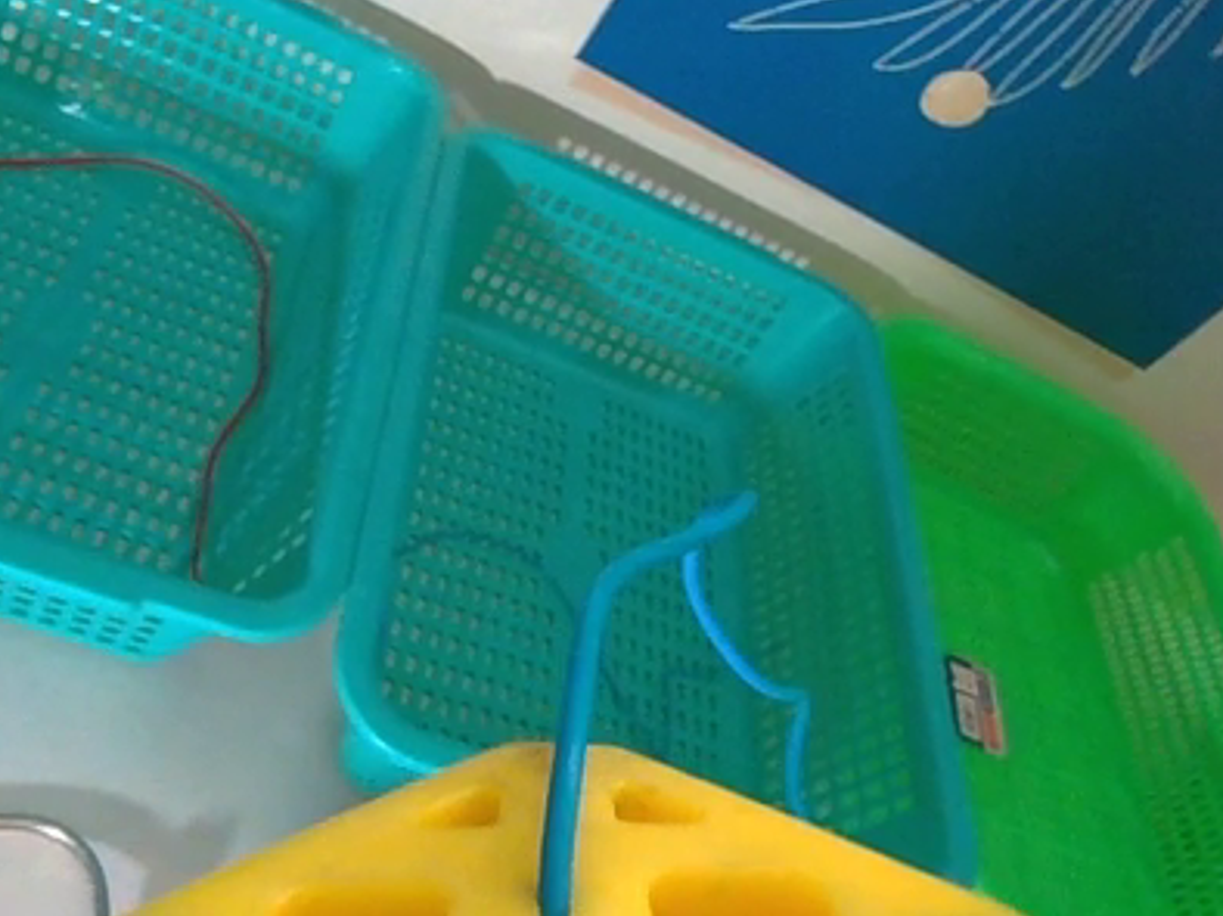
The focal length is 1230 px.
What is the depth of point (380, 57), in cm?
61.8
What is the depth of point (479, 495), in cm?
60.2
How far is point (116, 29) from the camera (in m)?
0.609
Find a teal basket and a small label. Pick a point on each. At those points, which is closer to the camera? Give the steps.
Teal basket: pixel (17, 371), depth ≈ 52.1 cm
Small label: pixel (976, 690), depth ≈ 68.4 cm
Depths: 52.1 < 68.4
Answer: teal basket
